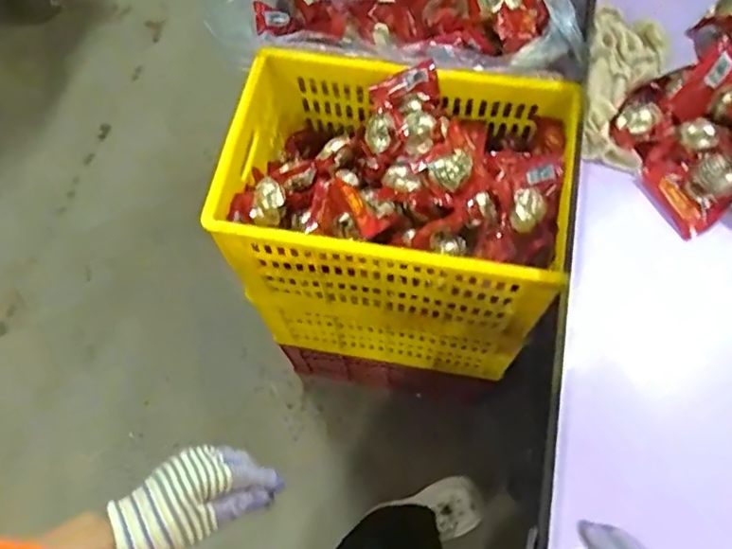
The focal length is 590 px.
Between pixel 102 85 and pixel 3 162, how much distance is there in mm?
338

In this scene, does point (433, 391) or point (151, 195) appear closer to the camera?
point (433, 391)

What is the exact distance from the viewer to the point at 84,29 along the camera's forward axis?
5.515ft

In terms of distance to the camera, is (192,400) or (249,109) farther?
(192,400)

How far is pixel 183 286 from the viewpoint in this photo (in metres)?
1.501

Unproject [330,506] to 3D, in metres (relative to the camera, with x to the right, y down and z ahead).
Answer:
(-0.081, 0.539, 1.359)

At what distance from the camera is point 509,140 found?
89.1 cm

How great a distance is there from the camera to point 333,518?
135.5 centimetres

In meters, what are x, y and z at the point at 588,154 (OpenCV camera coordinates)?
(0.277, -0.149, 0.729)

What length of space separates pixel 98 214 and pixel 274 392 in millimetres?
686

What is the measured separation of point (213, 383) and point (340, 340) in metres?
0.493

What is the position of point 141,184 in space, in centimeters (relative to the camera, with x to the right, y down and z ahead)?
(-62.8, -25.3, 164.0)

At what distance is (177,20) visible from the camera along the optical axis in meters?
1.701

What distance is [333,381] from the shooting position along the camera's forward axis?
1.412m

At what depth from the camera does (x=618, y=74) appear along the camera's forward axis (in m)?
0.730

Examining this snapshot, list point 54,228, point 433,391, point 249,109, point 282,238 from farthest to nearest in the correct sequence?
point 54,228, point 433,391, point 249,109, point 282,238

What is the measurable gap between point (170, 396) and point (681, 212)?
118.9 centimetres

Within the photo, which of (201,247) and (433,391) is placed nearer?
(433,391)

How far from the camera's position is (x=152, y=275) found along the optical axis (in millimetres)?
1520

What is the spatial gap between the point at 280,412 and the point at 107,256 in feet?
2.018

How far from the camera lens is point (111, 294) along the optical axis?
1.493m

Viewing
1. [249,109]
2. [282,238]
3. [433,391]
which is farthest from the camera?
[433,391]

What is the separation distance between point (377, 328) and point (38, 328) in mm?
881
